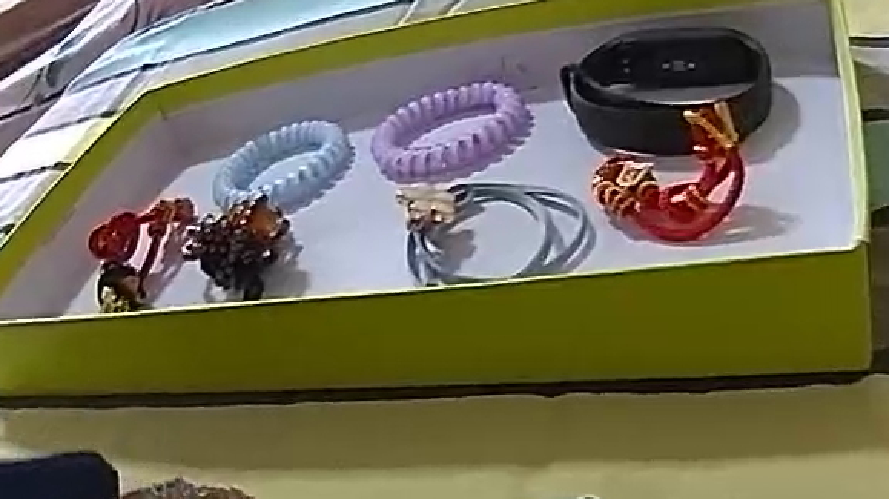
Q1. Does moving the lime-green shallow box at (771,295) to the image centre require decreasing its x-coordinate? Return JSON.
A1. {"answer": "yes"}

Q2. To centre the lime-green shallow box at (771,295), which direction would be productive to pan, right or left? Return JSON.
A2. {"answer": "right"}

